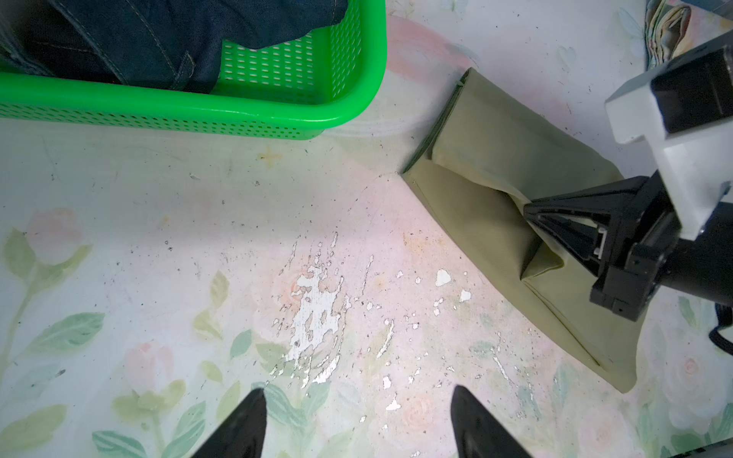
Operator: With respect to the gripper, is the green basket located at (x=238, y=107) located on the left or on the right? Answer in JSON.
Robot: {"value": "left"}
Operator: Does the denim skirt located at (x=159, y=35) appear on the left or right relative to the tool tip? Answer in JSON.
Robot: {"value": "left"}
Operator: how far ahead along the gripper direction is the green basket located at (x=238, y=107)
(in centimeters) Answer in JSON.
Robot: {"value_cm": 13.4}
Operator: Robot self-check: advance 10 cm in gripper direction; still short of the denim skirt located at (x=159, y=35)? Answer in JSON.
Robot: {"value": true}
